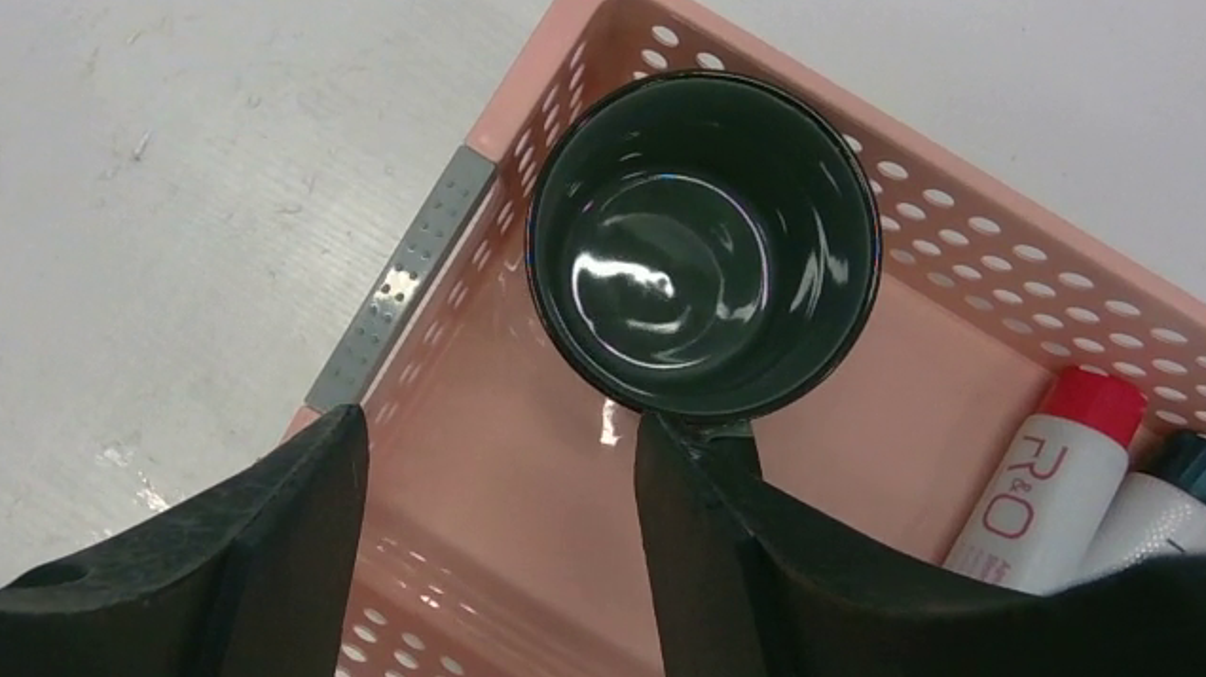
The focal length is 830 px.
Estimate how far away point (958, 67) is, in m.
0.302
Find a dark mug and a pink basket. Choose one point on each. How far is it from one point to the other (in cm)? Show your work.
Dark mug: at (702, 219), depth ≈ 28.2 cm
Pink basket: at (501, 655), depth ≈ 28.9 cm
Offset in the image plane ≈ 16.7 cm
Depth offset = 28.9 - 28.2 = 0.7 cm
Total distance = √(offset in the image plane² + depth offset²) = √(16.7² + 0.7²) = 16.7 cm
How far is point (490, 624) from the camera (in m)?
0.290
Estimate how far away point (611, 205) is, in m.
0.286
